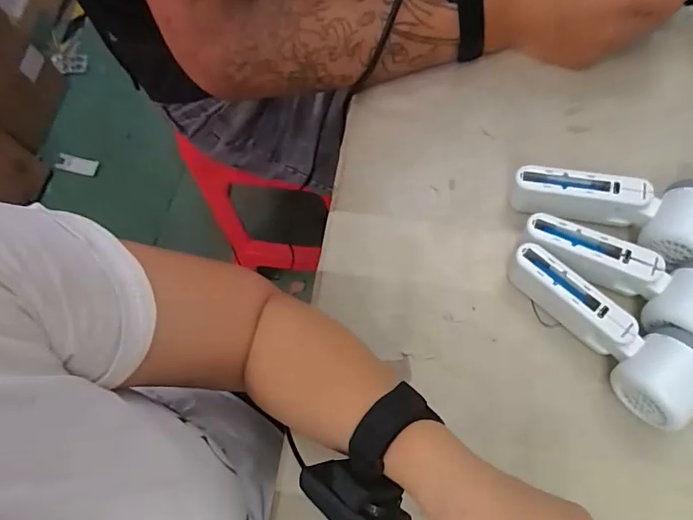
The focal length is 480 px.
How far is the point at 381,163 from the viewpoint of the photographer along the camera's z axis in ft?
1.434

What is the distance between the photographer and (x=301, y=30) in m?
0.410

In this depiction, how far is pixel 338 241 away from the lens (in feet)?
1.375

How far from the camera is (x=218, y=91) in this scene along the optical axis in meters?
0.464

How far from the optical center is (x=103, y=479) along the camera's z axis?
0.216 m

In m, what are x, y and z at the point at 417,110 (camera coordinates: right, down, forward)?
(0.067, -0.132, 0.448)

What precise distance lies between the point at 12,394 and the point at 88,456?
4.0cm

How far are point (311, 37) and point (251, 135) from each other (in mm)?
239

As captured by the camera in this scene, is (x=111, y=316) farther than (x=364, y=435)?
No

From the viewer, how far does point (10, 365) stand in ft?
0.673

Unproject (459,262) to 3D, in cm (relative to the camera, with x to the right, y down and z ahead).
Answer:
(9.8, 0.3, 40.2)

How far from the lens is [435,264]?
0.405 m

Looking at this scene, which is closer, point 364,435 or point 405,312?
point 364,435

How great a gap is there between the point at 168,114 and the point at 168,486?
528 millimetres

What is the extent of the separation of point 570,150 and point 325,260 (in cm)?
24.0

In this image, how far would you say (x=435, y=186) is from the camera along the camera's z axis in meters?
0.423

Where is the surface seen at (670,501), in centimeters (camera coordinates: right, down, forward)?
(23.8, 17.6, 31.0)

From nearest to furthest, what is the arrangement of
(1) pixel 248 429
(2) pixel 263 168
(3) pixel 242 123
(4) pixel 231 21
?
(4) pixel 231 21 < (1) pixel 248 429 < (3) pixel 242 123 < (2) pixel 263 168

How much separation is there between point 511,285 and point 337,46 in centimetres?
24.1

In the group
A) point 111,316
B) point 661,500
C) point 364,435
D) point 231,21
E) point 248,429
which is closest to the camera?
point 111,316

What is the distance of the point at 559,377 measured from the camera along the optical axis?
351 millimetres

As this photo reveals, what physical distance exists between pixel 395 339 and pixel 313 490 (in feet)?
0.442

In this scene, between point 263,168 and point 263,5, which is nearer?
point 263,5
